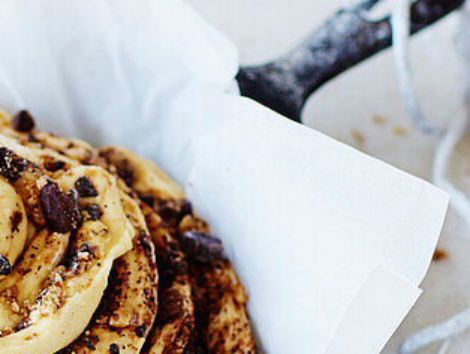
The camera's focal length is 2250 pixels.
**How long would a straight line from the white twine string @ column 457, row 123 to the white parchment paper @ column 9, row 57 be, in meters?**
About 0.206 m

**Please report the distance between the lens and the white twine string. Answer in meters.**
About 0.976 m

